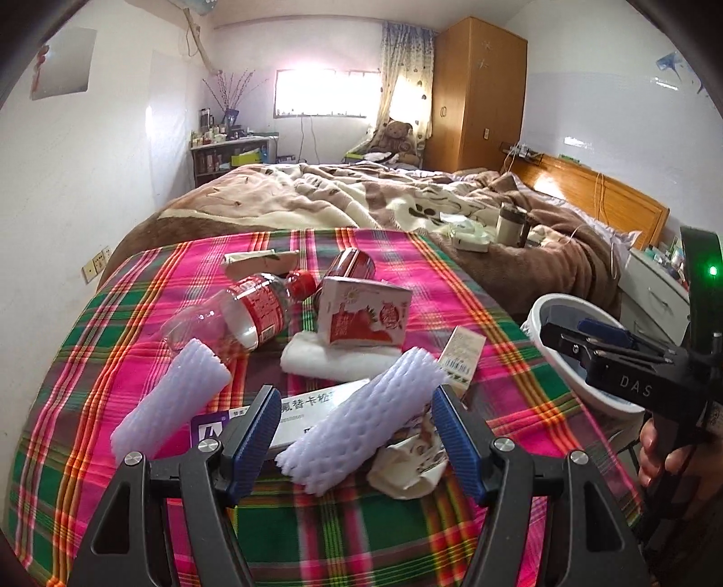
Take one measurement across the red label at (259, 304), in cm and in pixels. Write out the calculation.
True size ≈ 5.5 cm
Edges: (246, 278), (275, 335)
Size in pixels = √((275 − 246)² + (335 − 278)²) = 64 px
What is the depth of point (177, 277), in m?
0.33
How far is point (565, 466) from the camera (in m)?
0.06
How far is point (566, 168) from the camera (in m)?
1.18
